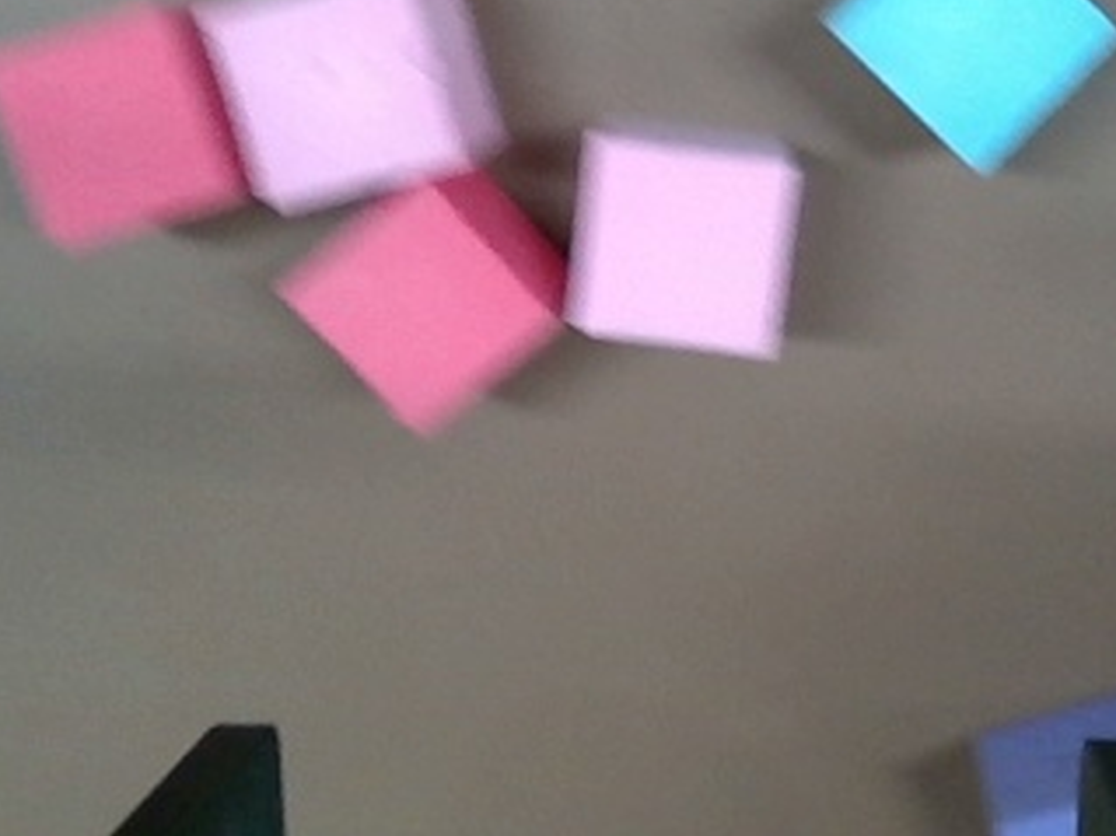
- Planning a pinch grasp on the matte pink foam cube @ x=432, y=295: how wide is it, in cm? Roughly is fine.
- 7 cm
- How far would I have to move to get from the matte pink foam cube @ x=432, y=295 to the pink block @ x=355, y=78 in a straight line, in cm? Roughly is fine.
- 7 cm
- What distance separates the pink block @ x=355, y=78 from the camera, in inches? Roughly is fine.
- 16 in
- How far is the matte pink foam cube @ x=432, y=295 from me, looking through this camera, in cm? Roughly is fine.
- 42 cm
